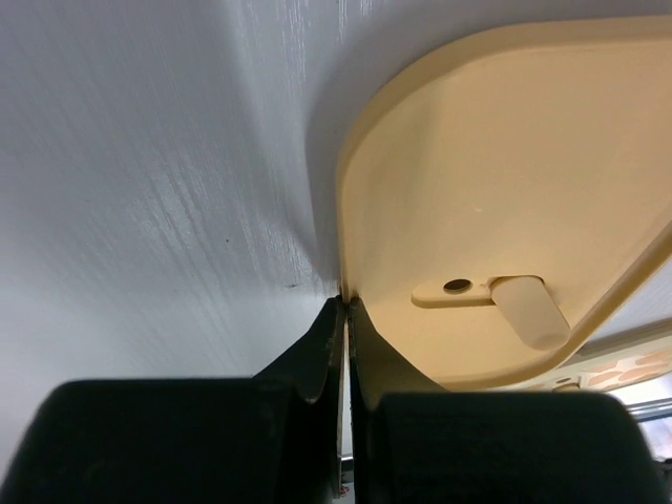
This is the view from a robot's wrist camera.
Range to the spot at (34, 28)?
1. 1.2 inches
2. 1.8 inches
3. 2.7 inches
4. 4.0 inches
3.
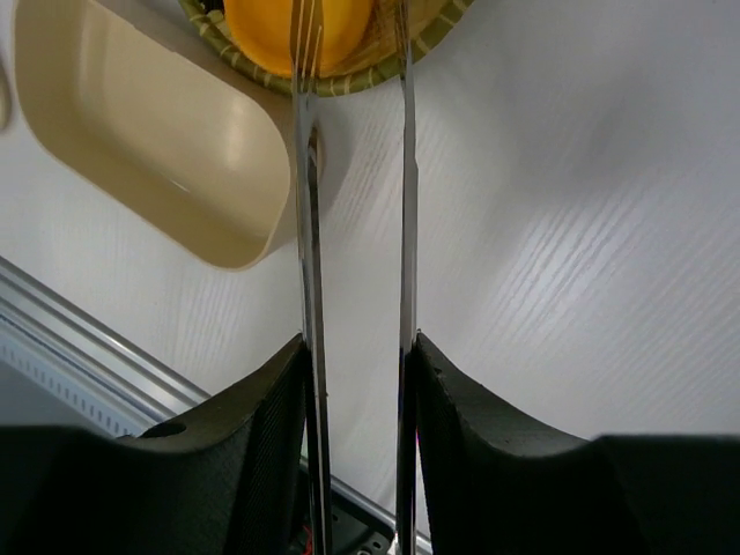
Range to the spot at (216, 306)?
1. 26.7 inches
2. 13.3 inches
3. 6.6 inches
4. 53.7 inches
2.
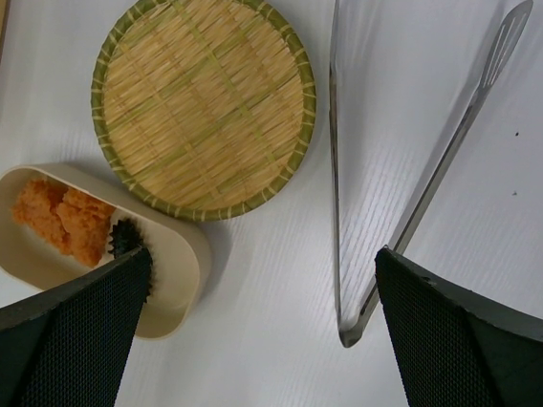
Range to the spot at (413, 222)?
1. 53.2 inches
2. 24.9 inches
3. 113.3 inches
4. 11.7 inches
4.
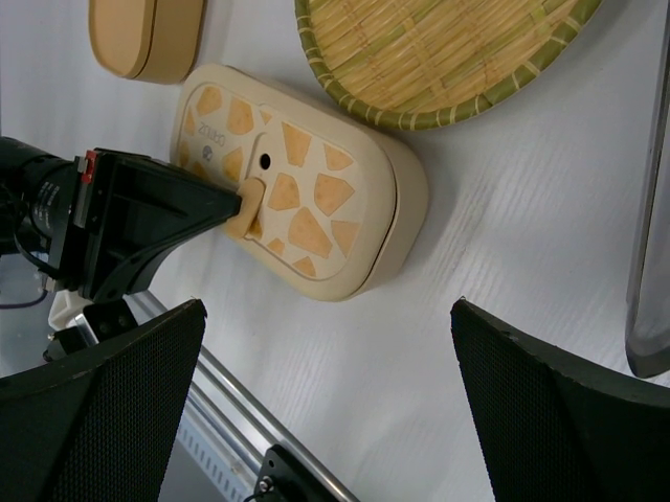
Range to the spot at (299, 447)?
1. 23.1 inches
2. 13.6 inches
2.
